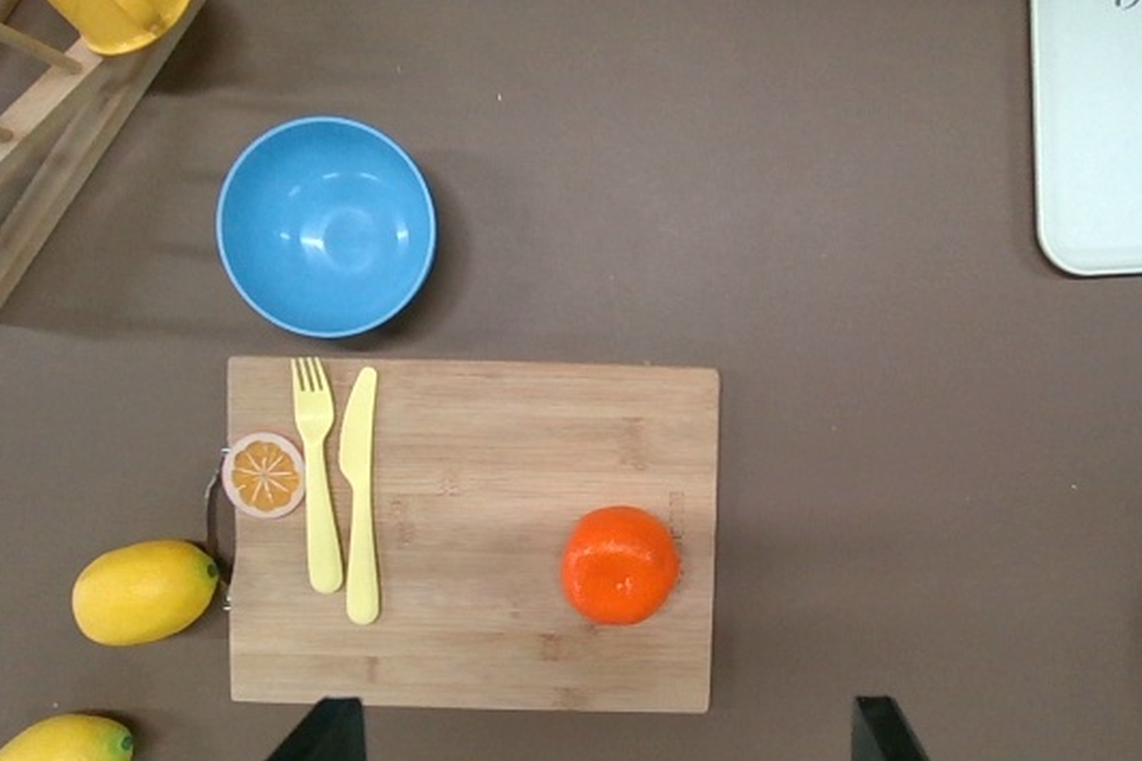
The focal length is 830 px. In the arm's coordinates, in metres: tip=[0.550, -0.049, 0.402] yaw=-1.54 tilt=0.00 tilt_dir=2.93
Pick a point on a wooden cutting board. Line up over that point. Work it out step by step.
Wooden cutting board: pixel (497, 452)
Going straight down, the gripper lands at: (649, 441)
Error right in the image ≈ -0.102 m
Error up in the image ≈ -0.005 m
Image right, in the arm's axes = (cos(yaw), sin(yaw)) = (cos(-1.54), sin(-1.54)) = (0.031, -1.000)
Image up, in the arm's axes = (-sin(yaw), cos(yaw)) = (1.000, 0.031)
Move = error right * image right + error up * image up = -0.102 * (0.031, -1.000) + (-0.005) * (1.000, 0.031) = (-0.008, 0.102) m
Goal = tip + move = (0.550, -0.049) + (-0.008, 0.102) = (0.542, 0.053) m
Length of the move = sqrt((-0.008)^2 + 0.102^2) = 0.102 m
Lined up before the move (within 0.02 m)? 0.102 >= 0.02, so no
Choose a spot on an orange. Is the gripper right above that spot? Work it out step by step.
Orange: pixel (621, 563)
Going straight down, the gripper lands at: (649, 441)
Error right in the image ≈ -0.017 m
Error up in the image ≈ -0.065 m
Image right, in the arm's axes = (cos(yaw), sin(yaw)) = (cos(-1.54), sin(-1.54)) = (0.031, -1.000)
Image up, in the arm's axes = (-sin(yaw), cos(yaw)) = (1.000, 0.031)
Move = error right * image right + error up * image up = -0.017 * (0.031, -1.000) + (-0.065) * (1.000, 0.031) = (-0.066, 0.015) m
Goal = tip + move = (0.550, -0.049) + (-0.066, 0.015) = (0.484, -0.034) m
Length of the move = sqrt((-0.066)^2 + 0.015^2) = 0.068 m
Lined up (within 0.02 m)? 0.068 >= 0.02, so no
